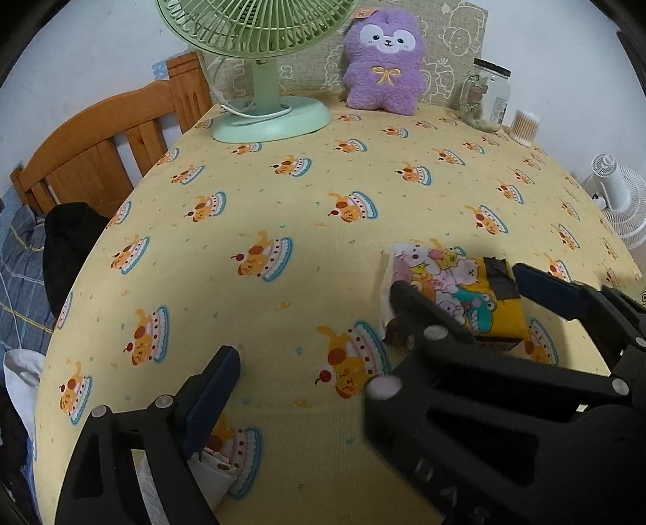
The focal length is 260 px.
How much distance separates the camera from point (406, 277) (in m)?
0.118

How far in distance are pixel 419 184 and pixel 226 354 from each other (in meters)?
0.204

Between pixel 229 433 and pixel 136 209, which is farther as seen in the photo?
pixel 136 209

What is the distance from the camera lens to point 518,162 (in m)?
0.286

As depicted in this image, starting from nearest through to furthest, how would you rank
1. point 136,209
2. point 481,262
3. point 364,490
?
point 364,490 < point 481,262 < point 136,209

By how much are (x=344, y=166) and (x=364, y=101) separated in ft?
0.713

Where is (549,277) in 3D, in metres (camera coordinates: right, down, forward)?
(0.127, 0.005, 0.102)

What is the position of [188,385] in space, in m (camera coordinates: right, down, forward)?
(-0.051, 0.045, 0.078)

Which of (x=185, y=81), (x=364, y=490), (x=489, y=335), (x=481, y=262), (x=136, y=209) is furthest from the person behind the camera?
(x=185, y=81)

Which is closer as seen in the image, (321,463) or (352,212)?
(321,463)

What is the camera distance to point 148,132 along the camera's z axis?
1.426ft

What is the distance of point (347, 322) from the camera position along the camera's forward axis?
12.8 centimetres

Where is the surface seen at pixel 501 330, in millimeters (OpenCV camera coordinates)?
(83, 30, 95)

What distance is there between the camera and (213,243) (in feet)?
0.548

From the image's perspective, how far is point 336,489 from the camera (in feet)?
0.247

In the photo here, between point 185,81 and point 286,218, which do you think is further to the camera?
point 185,81

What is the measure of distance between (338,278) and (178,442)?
0.116 m

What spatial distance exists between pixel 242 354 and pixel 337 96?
46.8 centimetres

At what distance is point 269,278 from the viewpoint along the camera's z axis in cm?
14.7

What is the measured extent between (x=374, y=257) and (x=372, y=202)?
0.191ft

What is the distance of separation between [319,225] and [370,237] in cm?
3.6

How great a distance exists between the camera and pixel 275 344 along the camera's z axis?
0.121 metres

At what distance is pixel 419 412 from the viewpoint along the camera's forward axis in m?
0.047
